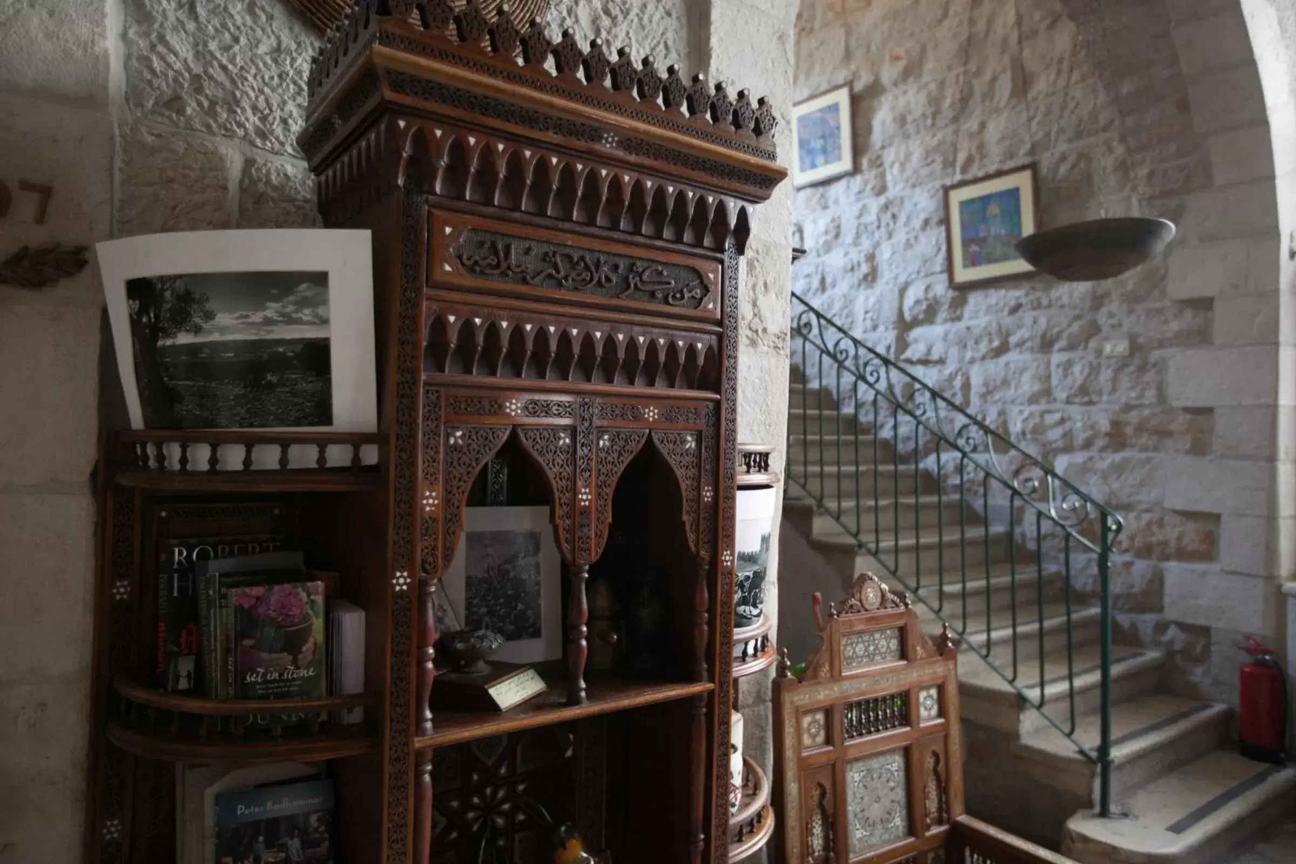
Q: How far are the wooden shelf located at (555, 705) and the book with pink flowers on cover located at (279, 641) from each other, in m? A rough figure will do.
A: 0.5 m.
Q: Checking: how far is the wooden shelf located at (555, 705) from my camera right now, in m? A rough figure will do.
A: 1.7 m.
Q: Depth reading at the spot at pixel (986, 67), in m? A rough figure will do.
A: 5.8 m.
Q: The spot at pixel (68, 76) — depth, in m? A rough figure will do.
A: 1.7 m.
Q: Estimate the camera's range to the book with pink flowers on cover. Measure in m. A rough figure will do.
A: 1.6 m.
